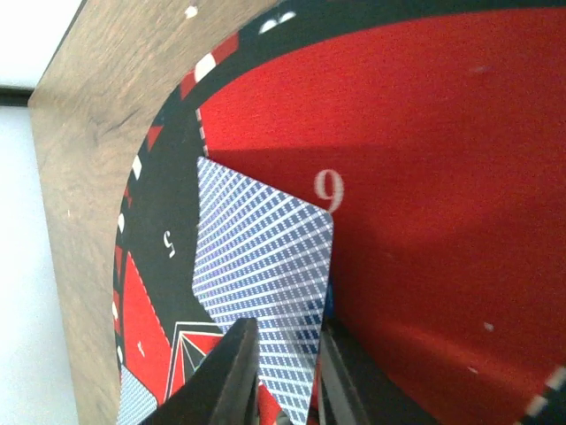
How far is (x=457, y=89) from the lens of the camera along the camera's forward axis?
0.065 meters

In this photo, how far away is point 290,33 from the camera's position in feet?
0.313

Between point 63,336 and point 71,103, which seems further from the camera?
point 63,336

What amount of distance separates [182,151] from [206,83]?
0.036 meters

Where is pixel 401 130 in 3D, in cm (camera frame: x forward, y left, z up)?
(7.5, -2.6, 1.8)

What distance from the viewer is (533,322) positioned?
6.1cm

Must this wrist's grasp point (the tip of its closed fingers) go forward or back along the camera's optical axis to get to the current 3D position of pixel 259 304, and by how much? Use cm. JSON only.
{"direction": "forward", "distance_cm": 2.3}

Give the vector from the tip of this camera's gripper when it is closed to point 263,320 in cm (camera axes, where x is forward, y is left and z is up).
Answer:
(2.1, 0.7, -0.2)

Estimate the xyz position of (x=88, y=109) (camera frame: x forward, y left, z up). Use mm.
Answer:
(277, 156, 83)

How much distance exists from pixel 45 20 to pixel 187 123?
292mm

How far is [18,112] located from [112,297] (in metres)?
0.474

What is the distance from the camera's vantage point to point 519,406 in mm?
64

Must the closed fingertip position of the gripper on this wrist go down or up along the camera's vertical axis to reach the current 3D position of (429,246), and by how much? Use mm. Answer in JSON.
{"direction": "up", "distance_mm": 27}

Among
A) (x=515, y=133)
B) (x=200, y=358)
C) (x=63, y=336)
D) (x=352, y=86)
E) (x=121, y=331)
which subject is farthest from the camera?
(x=63, y=336)

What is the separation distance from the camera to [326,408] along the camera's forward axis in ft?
0.280

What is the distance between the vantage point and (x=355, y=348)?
71 mm

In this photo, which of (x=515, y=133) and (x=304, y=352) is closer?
(x=515, y=133)

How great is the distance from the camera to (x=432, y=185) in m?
0.071

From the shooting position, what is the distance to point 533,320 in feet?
0.199

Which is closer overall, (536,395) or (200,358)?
(536,395)

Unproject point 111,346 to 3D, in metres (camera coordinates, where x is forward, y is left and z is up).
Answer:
(0.333, 0.165, -0.130)

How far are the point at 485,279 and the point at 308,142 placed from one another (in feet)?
0.178

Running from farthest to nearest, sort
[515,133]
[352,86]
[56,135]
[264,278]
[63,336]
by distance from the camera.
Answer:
[63,336], [56,135], [264,278], [352,86], [515,133]

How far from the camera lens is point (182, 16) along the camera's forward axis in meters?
0.143

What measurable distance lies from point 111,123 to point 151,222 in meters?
0.088

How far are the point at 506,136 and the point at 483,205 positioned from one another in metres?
0.013

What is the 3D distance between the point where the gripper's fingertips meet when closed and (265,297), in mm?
21
